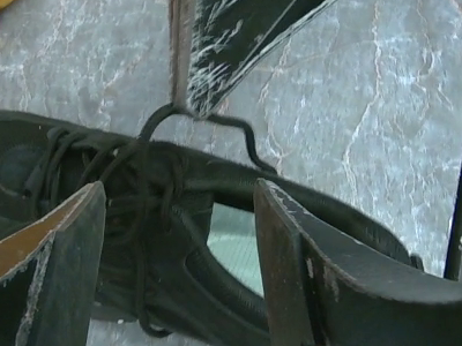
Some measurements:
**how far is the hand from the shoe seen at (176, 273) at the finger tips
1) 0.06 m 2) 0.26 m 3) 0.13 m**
1

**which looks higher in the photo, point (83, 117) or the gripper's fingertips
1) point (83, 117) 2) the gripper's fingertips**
1

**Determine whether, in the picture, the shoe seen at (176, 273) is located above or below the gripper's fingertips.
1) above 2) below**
2

